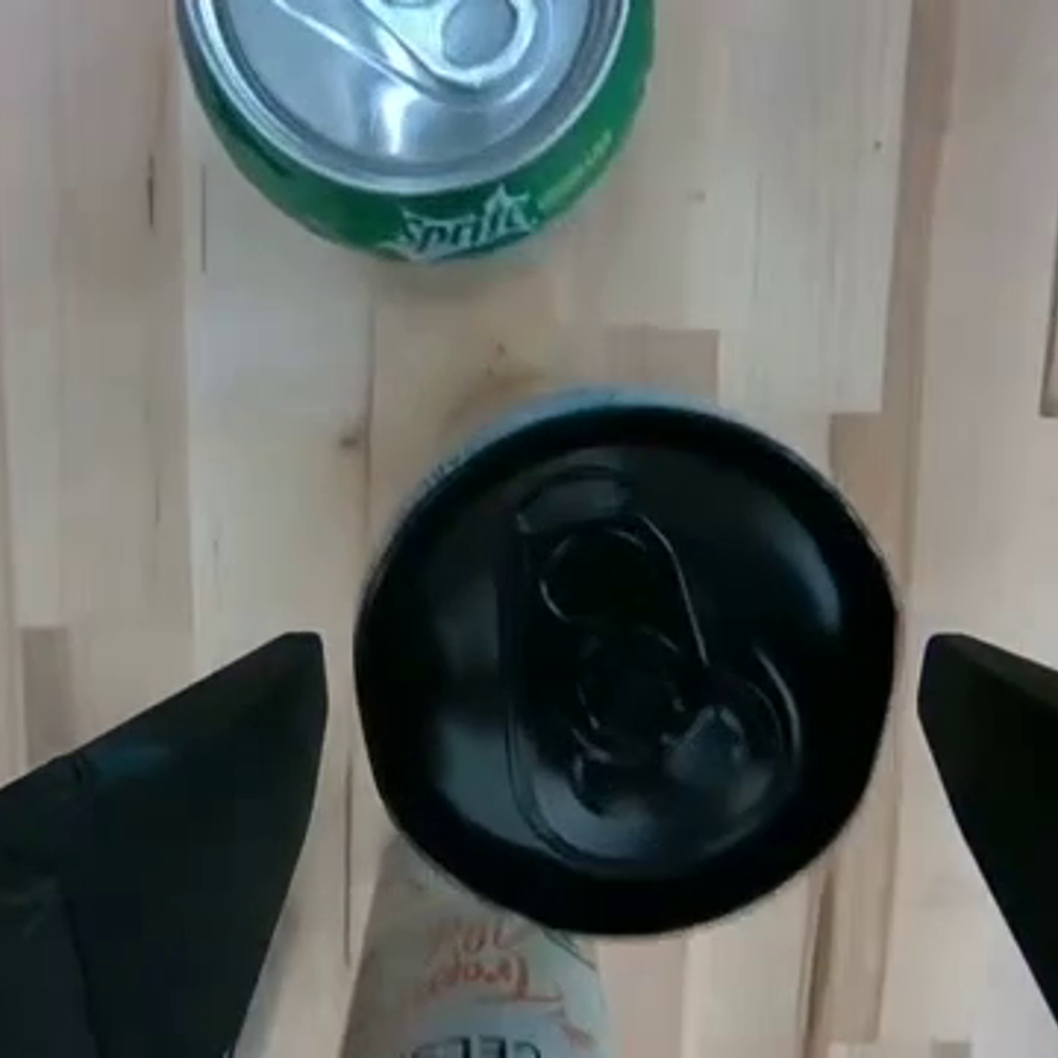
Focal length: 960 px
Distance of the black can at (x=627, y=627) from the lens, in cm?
Maybe 9.3 centimetres.
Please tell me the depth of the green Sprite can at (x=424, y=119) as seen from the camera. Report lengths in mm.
118 millimetres or so.
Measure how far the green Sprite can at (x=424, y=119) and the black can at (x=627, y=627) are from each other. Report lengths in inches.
I get 2.7 inches.
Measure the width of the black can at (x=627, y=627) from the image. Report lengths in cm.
It's about 5.4 centimetres across.
